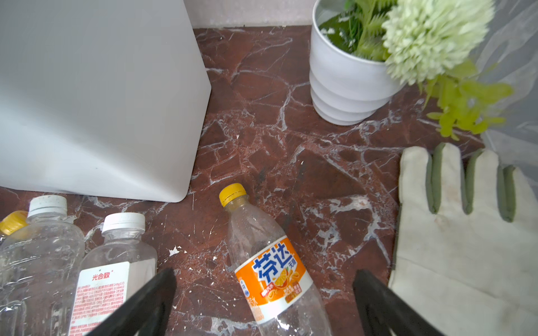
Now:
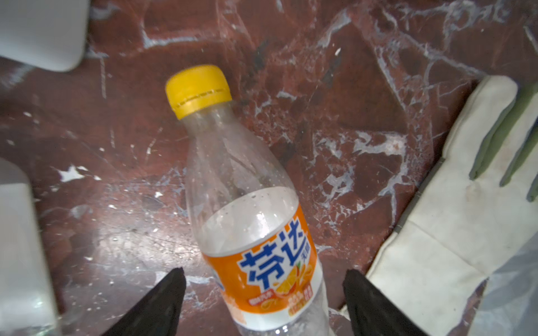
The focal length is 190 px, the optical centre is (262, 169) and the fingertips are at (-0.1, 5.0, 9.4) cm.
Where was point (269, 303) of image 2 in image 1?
[272, 293]
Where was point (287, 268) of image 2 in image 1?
[279, 269]
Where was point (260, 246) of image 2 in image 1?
[262, 255]
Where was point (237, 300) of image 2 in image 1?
[255, 297]
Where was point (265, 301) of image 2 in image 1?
[270, 292]
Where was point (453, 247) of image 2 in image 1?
[461, 278]
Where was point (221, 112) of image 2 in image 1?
[242, 199]
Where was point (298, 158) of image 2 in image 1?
[294, 223]
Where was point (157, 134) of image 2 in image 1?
[215, 222]
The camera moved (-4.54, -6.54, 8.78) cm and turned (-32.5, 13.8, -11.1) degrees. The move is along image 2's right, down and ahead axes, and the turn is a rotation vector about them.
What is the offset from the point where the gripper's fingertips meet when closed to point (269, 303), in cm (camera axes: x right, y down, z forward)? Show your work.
Match in image 1: (272, 293)
Lens distortion: small
Without the rotation = (272, 293) rotated by (32.5, -13.8, 11.1) degrees = (216, 168)
Disparity in y = 168 - 303 = -135 px
Pixels from centre = 168 - 169 = -1 px
Depth = (focal length × move down - pixels from centre × move ahead) / disparity = (190 × (-6.54) - (-1) × 8.78) / (-135) = (-1242.6 - (-8.78)) / (-135) = -1233.82 / (-135) = 9.1 cm
Right of the camera ≈ 0.4 cm
Down from the camera ≈ 6.1 cm
From the fingertips = (right, down, depth) - fingertips = (0.4, 6.1, 9.1) - (-0.1, 5.0, 9.4) = (0.5, 1.1, -0.3) cm
If I closed now, would that point be between the fingertips? yes
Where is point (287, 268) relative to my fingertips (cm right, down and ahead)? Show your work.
Match in image 1: (279, 269)
Lens distortion: small
Without the rotation = (279, 269) rotated by (32.5, -13.8, 11.1) degrees = (225, 151)
Disparity in y = 151 - 268 = -117 px
Pixels from centre = 151 - 169 = -18 px
Depth = (focal length × move down - pixels from centre × move ahead) / disparity = (190 × (-6.54) - (-18) × 8.78) / (-117) = (-1242.6 - (-158.04)) / (-117) = -1084.56 / (-117) = 9.3 cm
Right of the camera ≈ 1.2 cm
Down from the camera ≈ 4.5 cm
From the fingertips = (right, down, depth) - fingertips = (1.2, 4.5, 9.3) - (-0.1, 5.0, 9.4) = (1.3, -0.5, -0.1) cm
If I closed now, would that point be between the fingertips? yes
